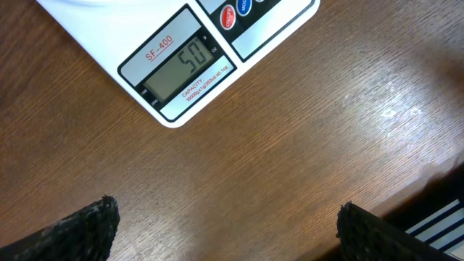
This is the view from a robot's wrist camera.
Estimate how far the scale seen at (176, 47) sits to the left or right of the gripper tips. Close to 0.039 metres to the left.
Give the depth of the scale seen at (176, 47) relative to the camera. I'd estimate 0.166 metres.
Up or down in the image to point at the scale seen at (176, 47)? Shift up, then it points at the scale seen at (176, 47).
